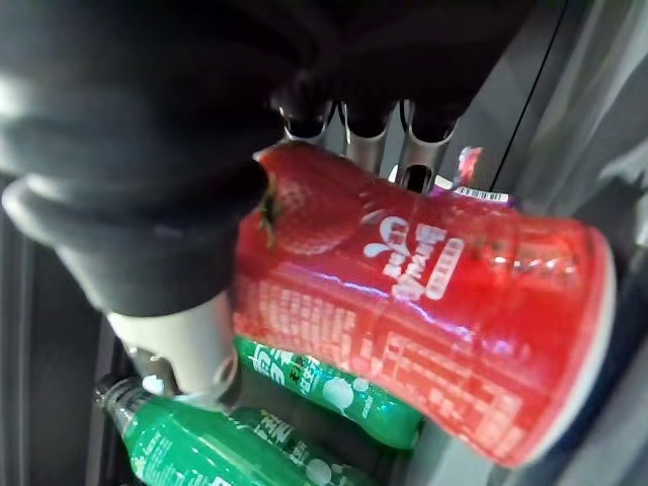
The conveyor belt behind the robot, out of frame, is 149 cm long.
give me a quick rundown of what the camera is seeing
A dark gripper with a bellows-like black part and pale tip reaches into a grey bin. A red bottle with a strawberry picture lies across the middle, with two green bottles lower down. A small purple and pink item with a barcode is partly hidden behind the red bottle.

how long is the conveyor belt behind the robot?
The conveyor belt is 149 cm long.

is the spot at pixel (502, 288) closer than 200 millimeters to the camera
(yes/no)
yes

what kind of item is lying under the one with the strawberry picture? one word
bottle

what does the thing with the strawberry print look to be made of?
plastic, with a printed wrap

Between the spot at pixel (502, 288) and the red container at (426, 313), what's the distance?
~19 millimeters

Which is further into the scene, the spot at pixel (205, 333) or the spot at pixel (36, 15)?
the spot at pixel (205, 333)

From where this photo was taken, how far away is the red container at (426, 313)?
~77 millimeters

